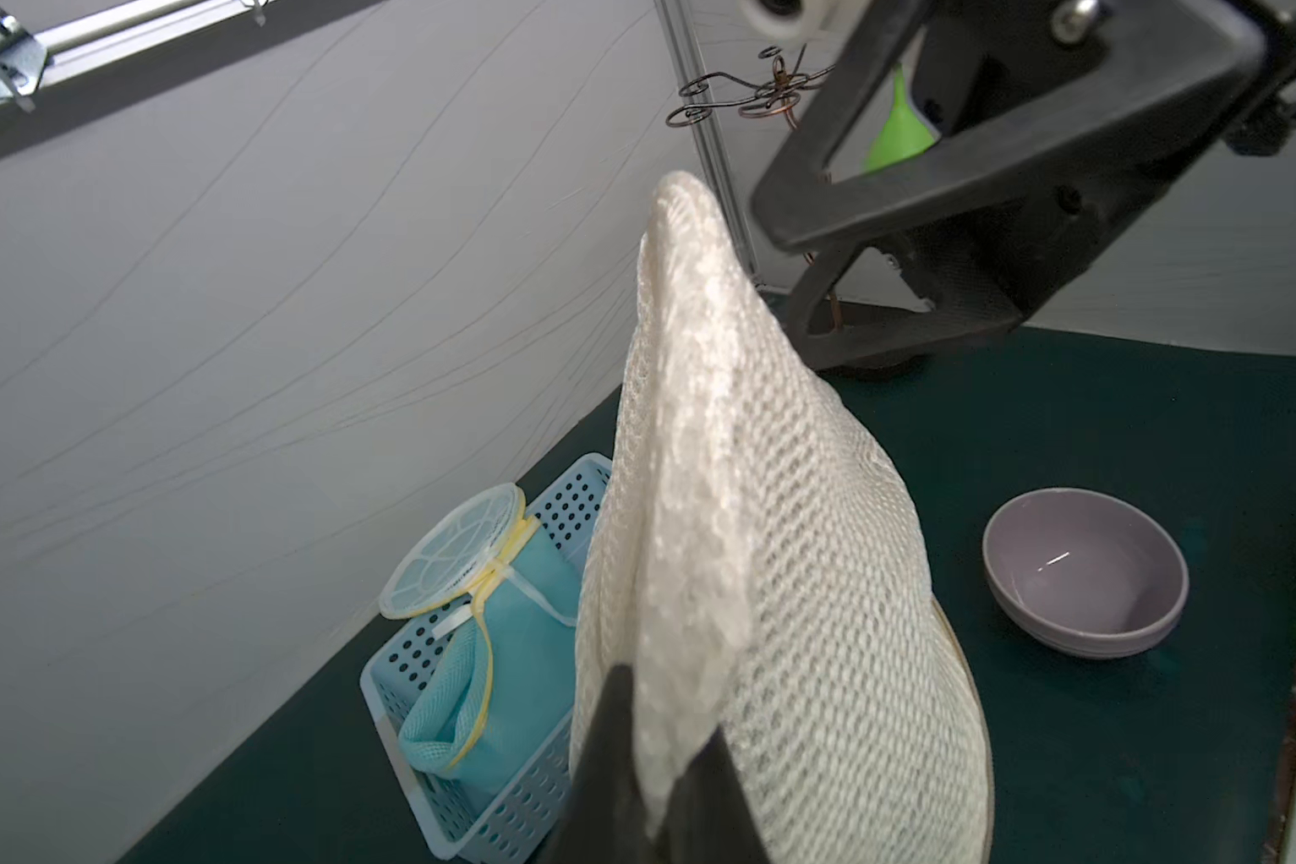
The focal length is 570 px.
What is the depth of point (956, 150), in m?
0.105
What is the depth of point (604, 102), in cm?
77.0
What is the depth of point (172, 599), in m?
0.564
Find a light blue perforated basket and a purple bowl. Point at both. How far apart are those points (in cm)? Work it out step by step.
Light blue perforated basket: pixel (483, 829), depth ≈ 38.9 cm
Purple bowl: pixel (1085, 565), depth ≈ 42.0 cm
Gap in the image plane ≈ 46.4 cm
Depth gap = 42.0 - 38.9 = 3.1 cm
Distance = sqrt(gap in the image plane^2 + depth gap^2) = sqrt(46.4^2 + 3.1^2) = 46.5 cm
